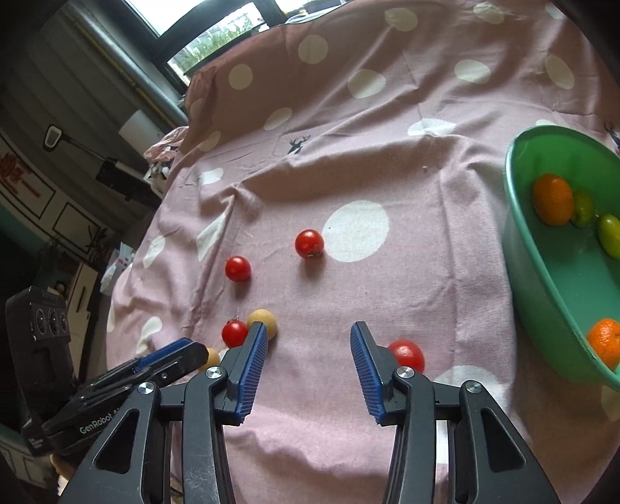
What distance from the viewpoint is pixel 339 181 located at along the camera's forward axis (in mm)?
251

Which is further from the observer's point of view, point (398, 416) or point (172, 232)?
point (172, 232)

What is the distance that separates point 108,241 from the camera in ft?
5.424

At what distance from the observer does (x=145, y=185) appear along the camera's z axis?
1.080m

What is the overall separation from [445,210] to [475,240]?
4.2cm

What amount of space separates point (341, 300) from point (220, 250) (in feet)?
0.516

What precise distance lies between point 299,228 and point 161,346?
0.690 feet

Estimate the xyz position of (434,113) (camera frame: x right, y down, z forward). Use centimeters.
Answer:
(17.7, -21.5, 25.2)

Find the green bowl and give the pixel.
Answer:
(519, 248)

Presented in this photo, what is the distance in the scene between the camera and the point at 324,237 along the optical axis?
238mm

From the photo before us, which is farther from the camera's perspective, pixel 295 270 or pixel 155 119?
pixel 155 119

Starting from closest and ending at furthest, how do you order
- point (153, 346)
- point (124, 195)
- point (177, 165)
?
point (153, 346) → point (177, 165) → point (124, 195)

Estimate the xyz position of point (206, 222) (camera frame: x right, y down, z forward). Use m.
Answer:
(-0.153, -0.066, 0.331)

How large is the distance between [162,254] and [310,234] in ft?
0.968

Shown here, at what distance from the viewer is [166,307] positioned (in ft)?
0.982

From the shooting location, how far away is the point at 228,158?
1.419 feet

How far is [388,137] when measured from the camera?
0.259m

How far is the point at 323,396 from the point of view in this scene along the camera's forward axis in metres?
0.164
